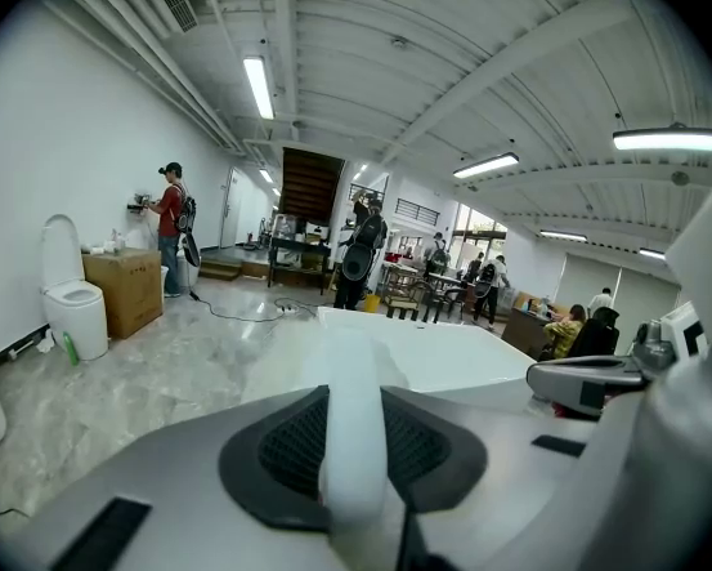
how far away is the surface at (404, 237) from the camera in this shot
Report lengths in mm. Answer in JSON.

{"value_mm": 5434}

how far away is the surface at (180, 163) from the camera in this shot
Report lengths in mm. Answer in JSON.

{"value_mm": 1955}

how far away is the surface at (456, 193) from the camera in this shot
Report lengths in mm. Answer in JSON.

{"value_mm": 3880}

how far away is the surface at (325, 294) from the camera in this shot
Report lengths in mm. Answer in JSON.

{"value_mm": 3354}

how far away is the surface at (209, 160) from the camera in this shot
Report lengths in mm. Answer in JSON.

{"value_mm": 2660}

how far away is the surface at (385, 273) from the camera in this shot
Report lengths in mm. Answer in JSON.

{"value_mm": 3779}

